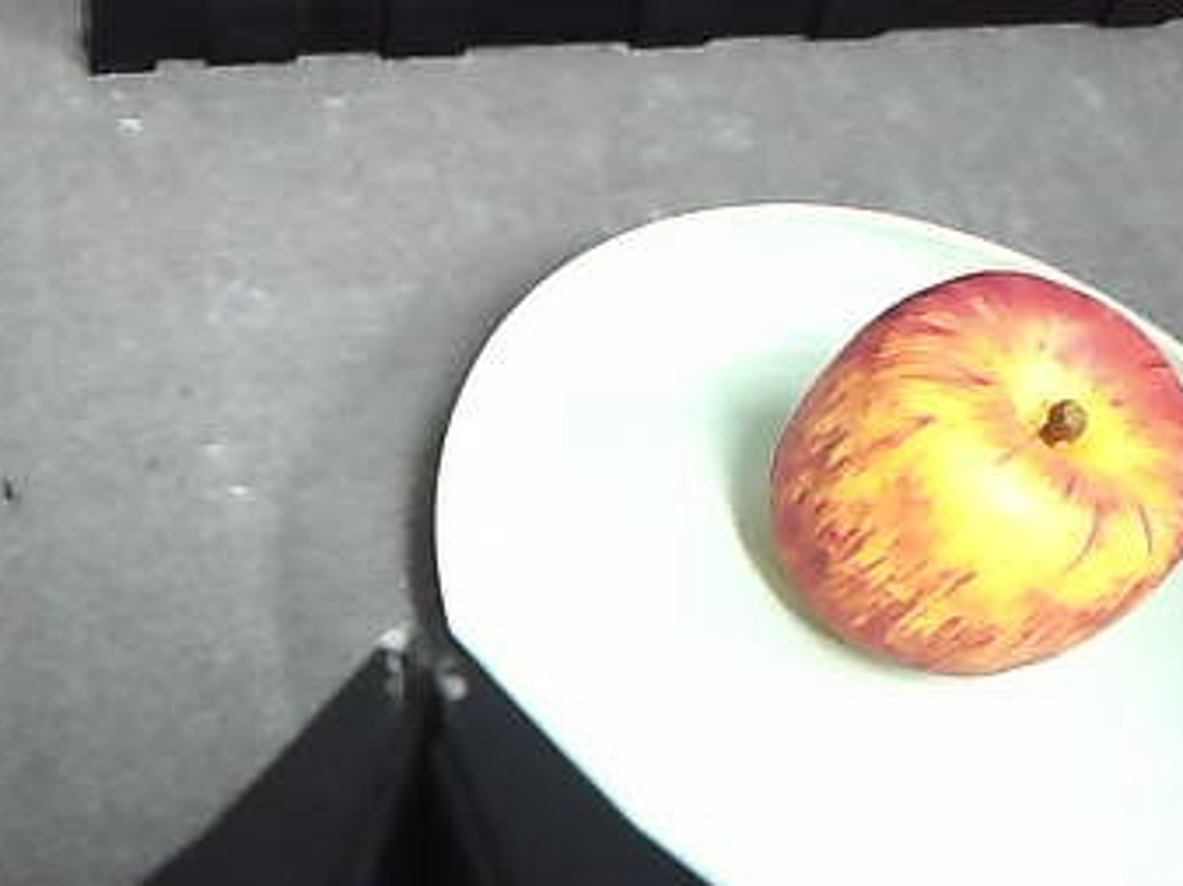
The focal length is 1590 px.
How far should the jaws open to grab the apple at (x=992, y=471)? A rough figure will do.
0.08 metres
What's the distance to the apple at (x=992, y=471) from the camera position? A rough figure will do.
0.28 metres
